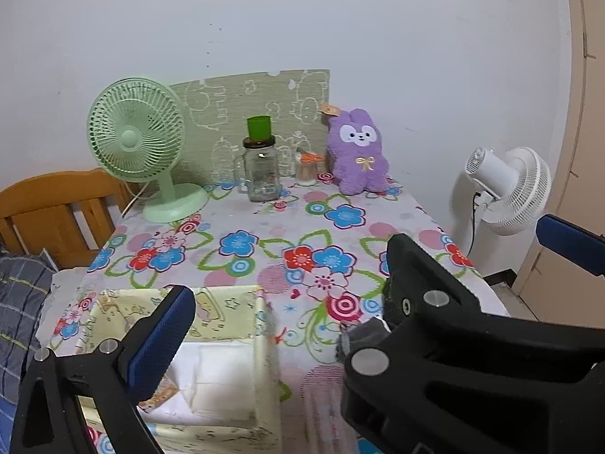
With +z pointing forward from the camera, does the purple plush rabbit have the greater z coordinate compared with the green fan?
Yes.
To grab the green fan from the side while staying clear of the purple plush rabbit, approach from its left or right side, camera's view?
Left.
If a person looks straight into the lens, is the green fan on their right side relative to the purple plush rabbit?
Yes.
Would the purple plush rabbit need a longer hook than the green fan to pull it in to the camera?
Yes.
